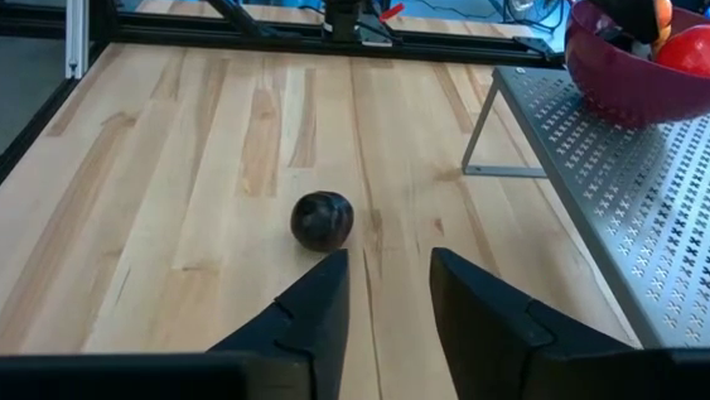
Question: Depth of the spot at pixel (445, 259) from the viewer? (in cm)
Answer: 9.7 cm

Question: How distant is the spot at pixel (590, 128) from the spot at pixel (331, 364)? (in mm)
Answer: 362 mm

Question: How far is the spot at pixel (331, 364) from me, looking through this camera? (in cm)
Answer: 7.5 cm

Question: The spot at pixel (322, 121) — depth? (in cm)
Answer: 55.5 cm

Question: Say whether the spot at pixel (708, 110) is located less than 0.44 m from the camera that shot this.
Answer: yes

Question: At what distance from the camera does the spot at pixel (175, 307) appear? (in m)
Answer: 0.344 m

